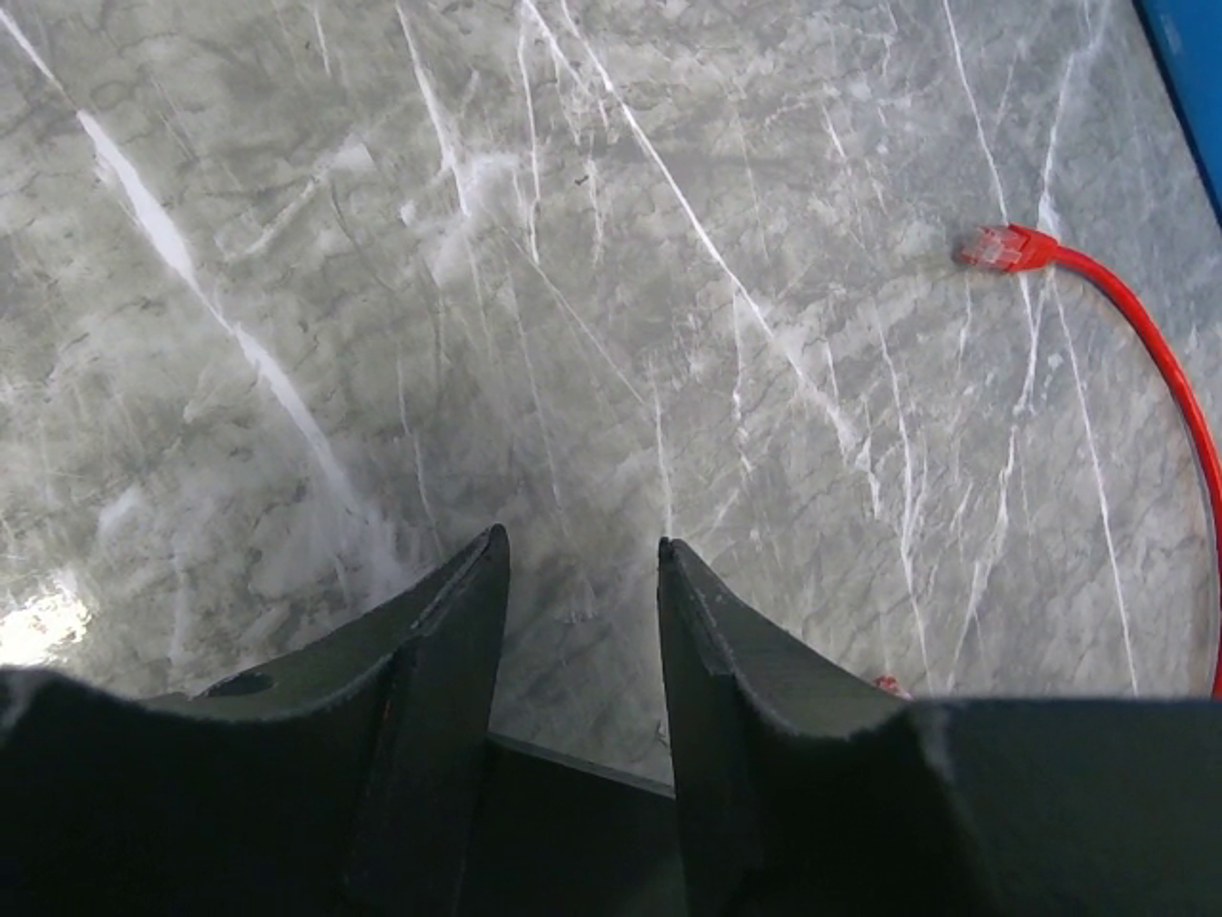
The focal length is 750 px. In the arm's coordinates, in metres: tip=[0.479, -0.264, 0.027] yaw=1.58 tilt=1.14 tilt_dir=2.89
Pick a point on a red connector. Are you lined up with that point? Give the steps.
Red connector: pixel (1012, 247)
Where the gripper would land if it went straight down: (552, 555)
Gap right in the picture: about 0.150 m
Gap up in the picture: about 0.103 m
Picture right, in the arm's axes = (cos(yaw), sin(yaw)) = (cos(1.58), sin(1.58)) = (-0.009, 1.000)
Picture up, in the arm's axes = (-sin(yaw), cos(yaw)) = (-1.000, -0.009)
Move = gap right * picture right + gap up * picture up = 0.150 * (-0.009, 1.000) + 0.103 * (-1.000, -0.009) = (-0.104, 0.149) m
Target = tip + move = (0.479, -0.264) + (-0.104, 0.149) = (0.375, -0.115) m
Distance to move = sqrt((-0.104)^2 + 0.149^2) = 0.182 m
Lined up (within 0.02 m)? 0.182 >= 0.02, so no
